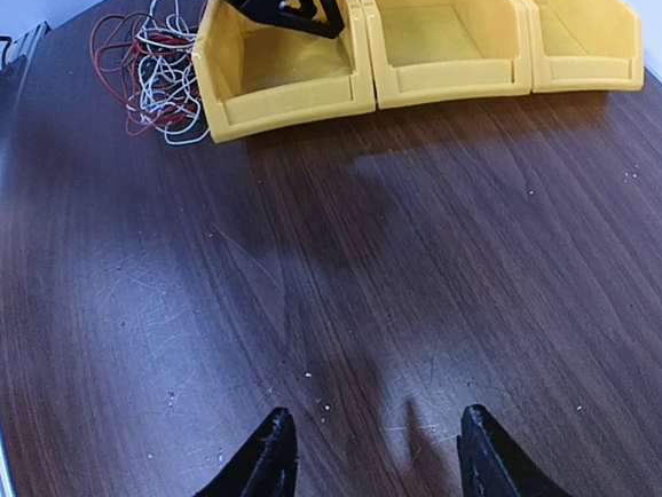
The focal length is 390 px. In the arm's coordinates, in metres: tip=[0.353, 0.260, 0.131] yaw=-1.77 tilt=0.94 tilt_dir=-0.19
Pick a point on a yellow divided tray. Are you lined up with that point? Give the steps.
Yellow divided tray: at (447, 24)
Where the gripper would land if lowered vertically: (382, 426)
Error right in the image ≈ 0.074 m
Error up in the image ≈ 0.340 m
Image right, in the arm's axes = (cos(yaw), sin(yaw)) = (cos(-1.77), sin(-1.77)) = (-0.198, -0.980)
Image up, in the arm's axes = (-sin(yaw), cos(yaw)) = (0.980, -0.198)
Move = error right * image right + error up * image up = 0.074 * (-0.198, -0.980) + 0.340 * (0.980, -0.198) = (0.319, -0.140) m
Target = tip + move = (0.353, 0.260) + (0.319, -0.140) = (0.672, 0.120) m
Distance to move = sqrt(0.319^2 + (-0.140)^2) = 0.348 m
Lined up (within 0.02 m)? 0.348 >= 0.02, so no
